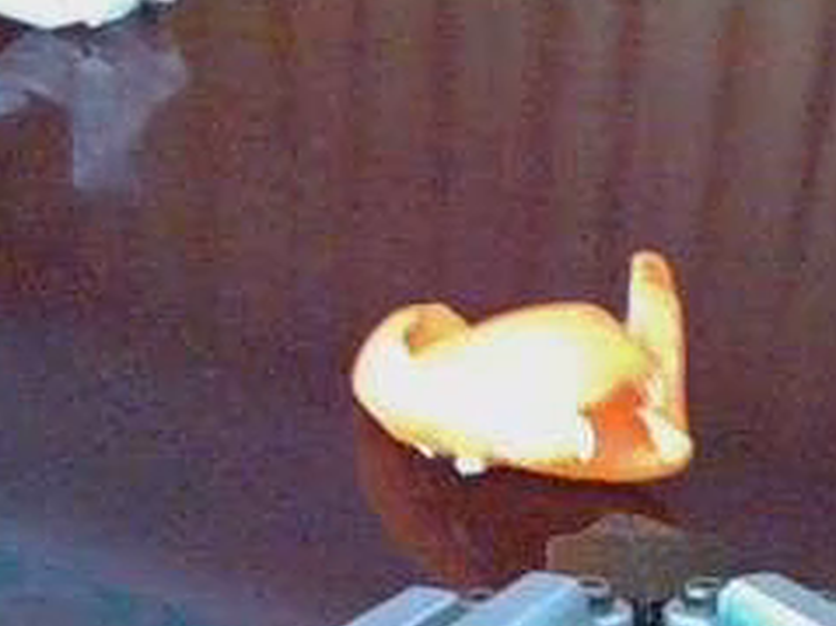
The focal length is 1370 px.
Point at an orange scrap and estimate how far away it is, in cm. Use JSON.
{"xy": [526, 382], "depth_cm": 22.5}
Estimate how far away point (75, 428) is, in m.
0.24
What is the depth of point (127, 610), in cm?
20.6
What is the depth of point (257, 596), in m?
0.21
